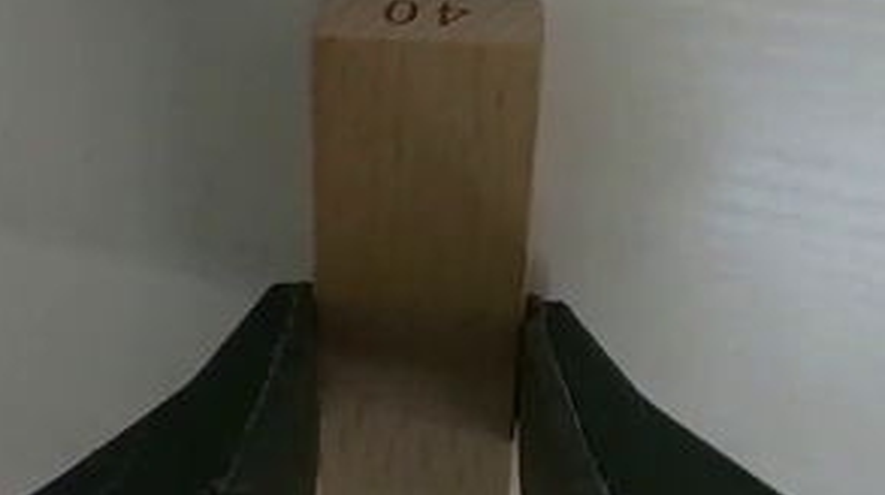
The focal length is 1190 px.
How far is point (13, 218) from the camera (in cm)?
15.1
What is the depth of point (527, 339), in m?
0.125
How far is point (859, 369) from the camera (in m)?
0.152
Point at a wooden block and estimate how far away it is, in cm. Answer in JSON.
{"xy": [424, 76], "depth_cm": 12.2}
